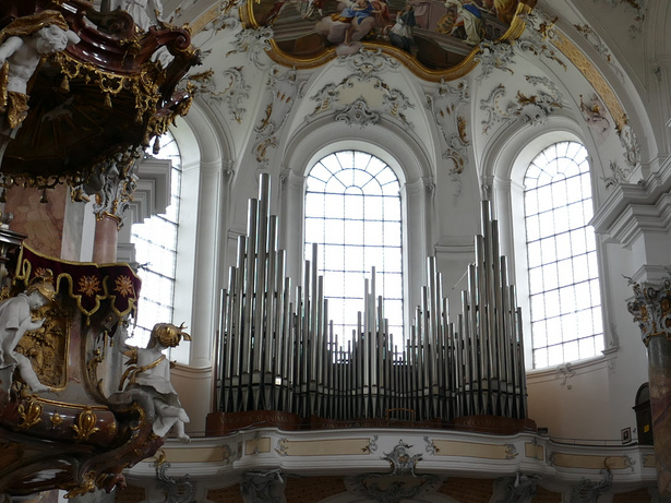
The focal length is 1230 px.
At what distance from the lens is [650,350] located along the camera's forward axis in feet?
53.6

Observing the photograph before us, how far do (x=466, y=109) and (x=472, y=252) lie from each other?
247 cm

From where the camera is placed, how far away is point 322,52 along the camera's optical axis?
19.9 metres

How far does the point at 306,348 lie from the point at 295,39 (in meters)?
4.93

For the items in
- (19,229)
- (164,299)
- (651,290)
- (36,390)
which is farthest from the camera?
(164,299)

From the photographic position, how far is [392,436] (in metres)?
16.9

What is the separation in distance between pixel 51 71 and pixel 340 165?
16177 millimetres

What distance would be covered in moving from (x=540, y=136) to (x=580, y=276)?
2.65m

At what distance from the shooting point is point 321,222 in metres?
21.4

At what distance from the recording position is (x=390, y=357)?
60.4 ft

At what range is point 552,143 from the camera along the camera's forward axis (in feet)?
69.4

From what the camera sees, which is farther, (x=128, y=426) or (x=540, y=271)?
(x=540, y=271)

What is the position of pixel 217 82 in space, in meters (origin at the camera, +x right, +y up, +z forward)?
(-1.90, 2.77, 20.37)

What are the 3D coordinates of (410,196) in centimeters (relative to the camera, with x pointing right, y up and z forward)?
(133, 96, 2152)

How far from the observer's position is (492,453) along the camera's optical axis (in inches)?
668

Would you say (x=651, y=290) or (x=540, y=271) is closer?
(x=651, y=290)

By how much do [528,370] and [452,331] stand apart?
218 centimetres

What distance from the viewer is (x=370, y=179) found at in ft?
71.6

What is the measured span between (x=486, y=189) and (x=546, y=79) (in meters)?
2.20

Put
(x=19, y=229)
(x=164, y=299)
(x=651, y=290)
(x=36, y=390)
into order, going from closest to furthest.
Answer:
(x=36, y=390) → (x=19, y=229) → (x=651, y=290) → (x=164, y=299)

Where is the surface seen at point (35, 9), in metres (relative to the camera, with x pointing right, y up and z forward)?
(-1.27, 1.04, 5.40)

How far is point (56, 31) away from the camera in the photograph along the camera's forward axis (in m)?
5.40

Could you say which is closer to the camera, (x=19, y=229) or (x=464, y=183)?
(x=19, y=229)
